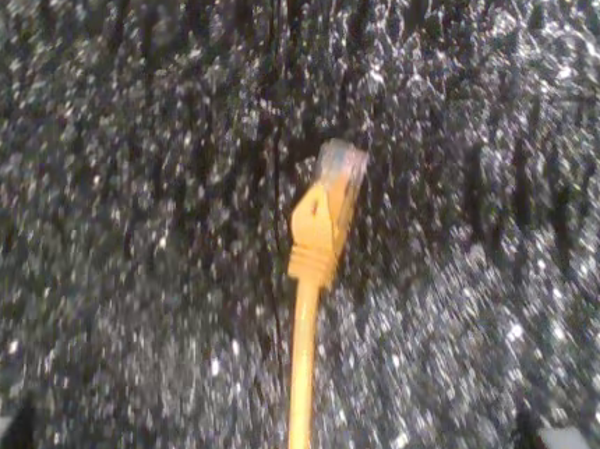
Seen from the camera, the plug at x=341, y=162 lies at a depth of 0.22m.
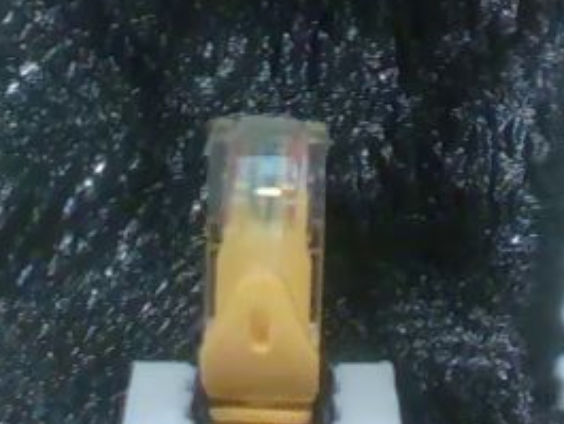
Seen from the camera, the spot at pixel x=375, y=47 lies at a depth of 0.45m.
